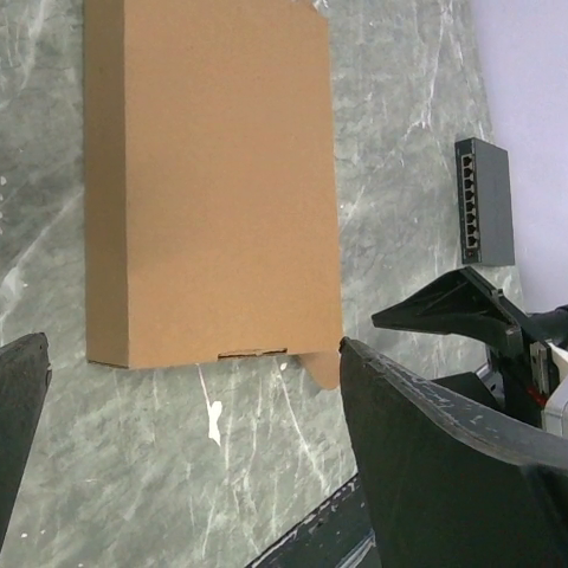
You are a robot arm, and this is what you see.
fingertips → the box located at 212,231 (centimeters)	17.7
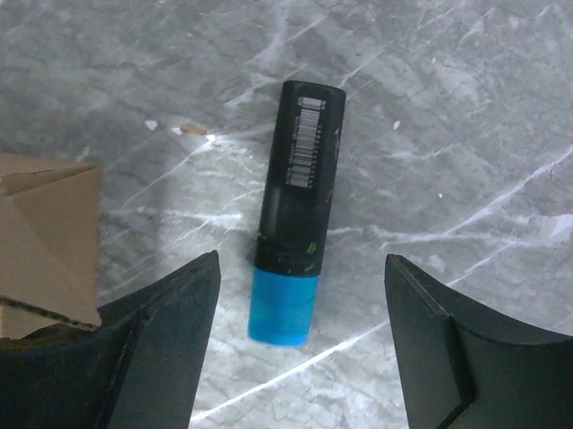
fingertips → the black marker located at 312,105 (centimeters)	5.9
